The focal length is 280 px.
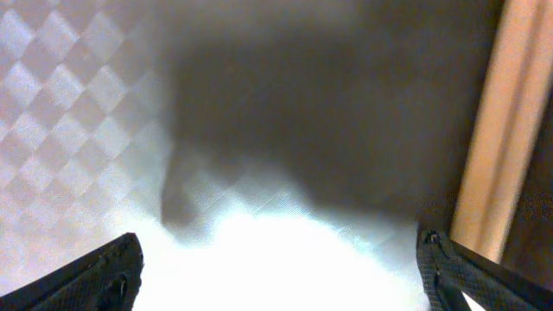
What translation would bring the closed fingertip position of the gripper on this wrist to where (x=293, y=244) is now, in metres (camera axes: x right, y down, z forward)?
(0.008, -0.001, 0.011)

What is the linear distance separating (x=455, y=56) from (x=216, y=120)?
0.08 m

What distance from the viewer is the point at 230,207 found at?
0.349ft

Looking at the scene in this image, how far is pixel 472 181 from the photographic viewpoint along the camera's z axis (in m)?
0.09

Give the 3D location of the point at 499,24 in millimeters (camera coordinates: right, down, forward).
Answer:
(65, -38, 80)

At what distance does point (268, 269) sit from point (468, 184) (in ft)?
0.25

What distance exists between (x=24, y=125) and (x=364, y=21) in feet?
0.44

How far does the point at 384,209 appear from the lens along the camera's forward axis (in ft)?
0.32

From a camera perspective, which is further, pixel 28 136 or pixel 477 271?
pixel 28 136

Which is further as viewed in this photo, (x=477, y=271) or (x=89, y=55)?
(x=89, y=55)

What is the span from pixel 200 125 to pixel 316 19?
0.173ft

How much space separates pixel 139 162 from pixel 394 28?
0.10m

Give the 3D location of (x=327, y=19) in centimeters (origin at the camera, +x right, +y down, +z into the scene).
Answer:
(1.7, -4.2, 8.7)

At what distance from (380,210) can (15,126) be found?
0.478 ft

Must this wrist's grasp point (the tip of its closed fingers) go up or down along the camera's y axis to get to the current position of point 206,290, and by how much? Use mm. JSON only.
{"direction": "down", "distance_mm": 22}

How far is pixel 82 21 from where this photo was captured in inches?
3.86

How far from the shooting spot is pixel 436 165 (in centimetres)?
9.2

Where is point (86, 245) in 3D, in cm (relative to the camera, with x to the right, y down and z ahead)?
(-8.1, 4.0, 12.0)

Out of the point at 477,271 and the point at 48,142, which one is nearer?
the point at 477,271

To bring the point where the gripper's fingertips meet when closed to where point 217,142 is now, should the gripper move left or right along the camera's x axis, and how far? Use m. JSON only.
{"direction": "left", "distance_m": 0.020}

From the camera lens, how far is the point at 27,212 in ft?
0.40

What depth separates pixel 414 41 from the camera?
0.278ft

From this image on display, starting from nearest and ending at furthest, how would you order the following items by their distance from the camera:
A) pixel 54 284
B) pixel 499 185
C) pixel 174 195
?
1. pixel 54 284
2. pixel 499 185
3. pixel 174 195

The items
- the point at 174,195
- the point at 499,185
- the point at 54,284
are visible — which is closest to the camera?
the point at 54,284

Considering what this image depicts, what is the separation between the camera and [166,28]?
0.10 meters

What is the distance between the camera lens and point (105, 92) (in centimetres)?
10.3

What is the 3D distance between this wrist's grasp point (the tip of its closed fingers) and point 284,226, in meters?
0.01
